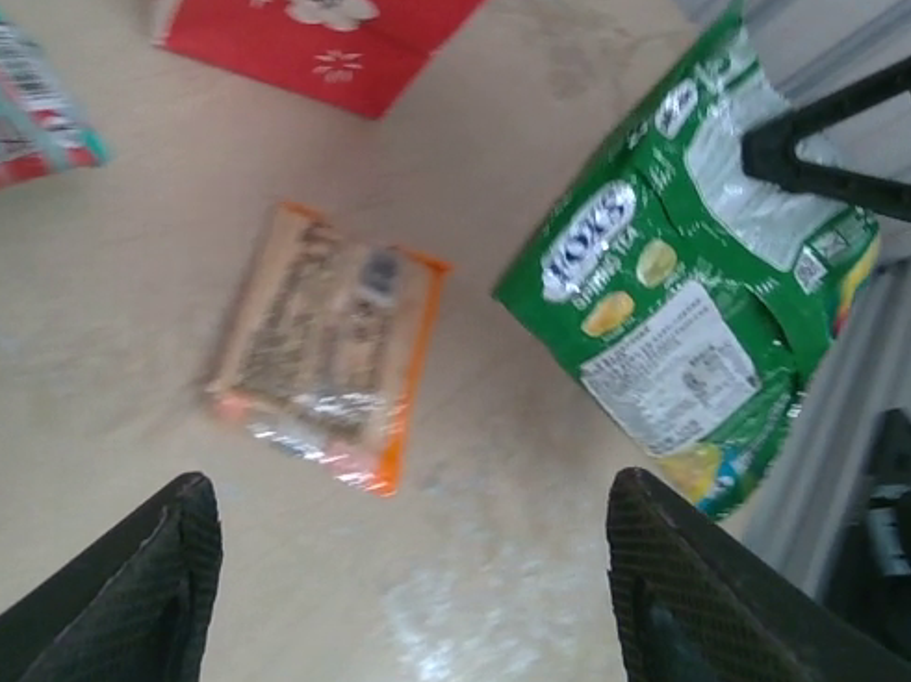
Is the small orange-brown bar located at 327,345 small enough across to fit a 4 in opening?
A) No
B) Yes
B)

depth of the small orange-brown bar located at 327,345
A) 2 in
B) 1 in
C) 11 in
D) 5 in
C)

